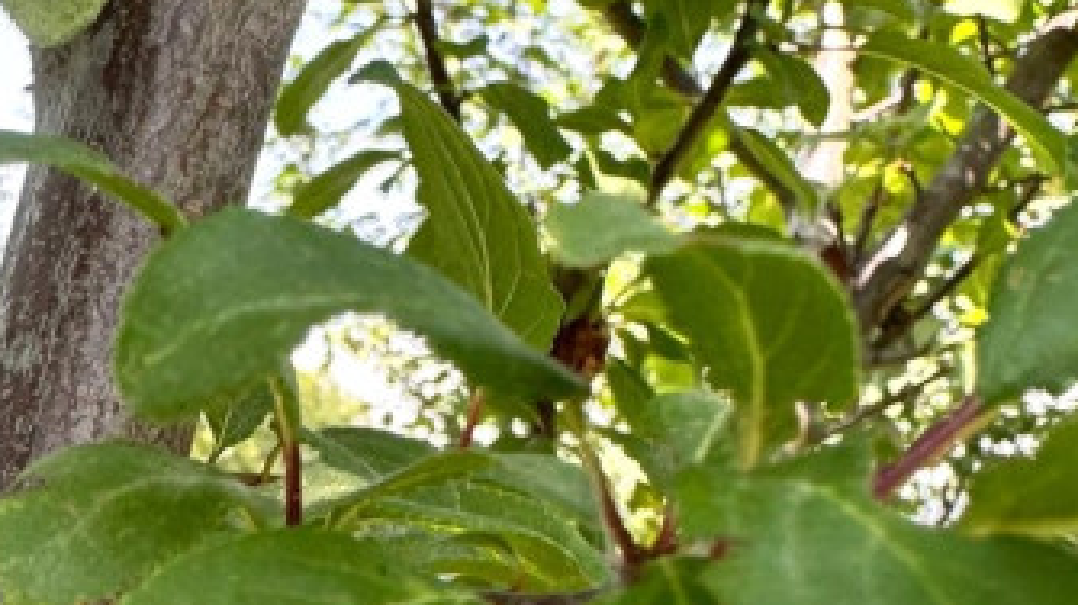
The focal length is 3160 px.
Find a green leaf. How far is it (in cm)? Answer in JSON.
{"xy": [281, 300], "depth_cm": 27.2}
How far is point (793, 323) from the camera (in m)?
0.279
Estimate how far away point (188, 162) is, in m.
0.387
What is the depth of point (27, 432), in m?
0.387
